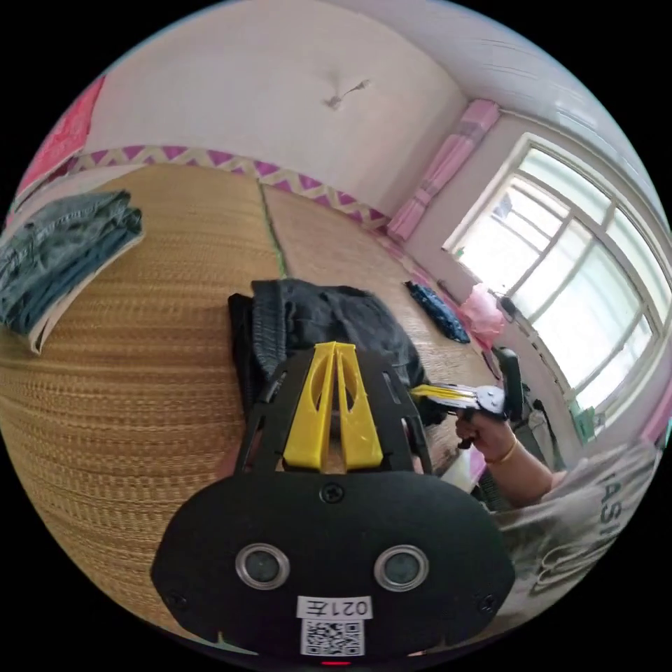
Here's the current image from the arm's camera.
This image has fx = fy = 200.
Which sits closer to the camera, point [339, 201] or point [195, 295], in this frame?
A. point [339, 201] B. point [195, 295]

B

If I'm looking through this camera, how far away is point [258, 246]?
A. 41.6 cm B. 62.8 cm

B

Say whether point [205, 461] sits closer to the lens than point [187, 301] does.
A. Yes B. No

A

How far does point [430, 233] lie from the point of view of this shot?
A. 470.2 cm B. 219.3 cm C. 1008.1 cm D. 102.3 cm

B

Please compute the straight-line distance between point [446, 199] and point [195, 295].
A. 288.4 cm B. 184.9 cm C. 449.8 cm

A

From where this photo was taken, how far away is point [446, 199]?
A. 191.4 cm B. 36.4 cm C. 110.1 cm D. 63.3 cm

A

In the actual world, point [339, 201] is how far from point [258, 246]?
A. 217.3 cm B. 419.9 cm

A

